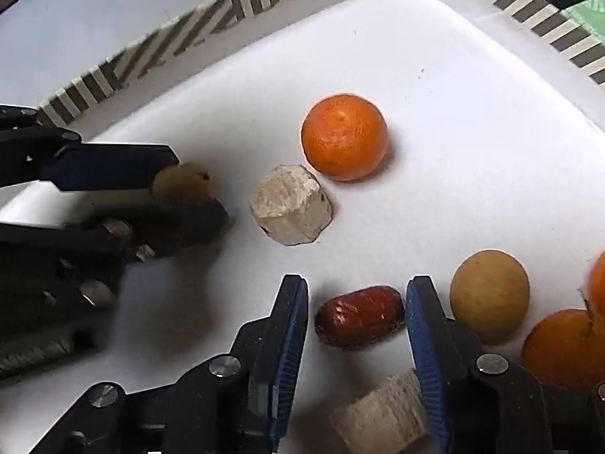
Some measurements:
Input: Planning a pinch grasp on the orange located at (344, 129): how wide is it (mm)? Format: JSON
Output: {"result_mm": 32}
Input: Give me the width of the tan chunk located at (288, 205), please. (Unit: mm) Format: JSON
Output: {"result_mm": 27}
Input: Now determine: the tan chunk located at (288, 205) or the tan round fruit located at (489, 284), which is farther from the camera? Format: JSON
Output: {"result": "tan chunk"}
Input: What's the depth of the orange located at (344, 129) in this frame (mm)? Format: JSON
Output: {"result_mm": 143}
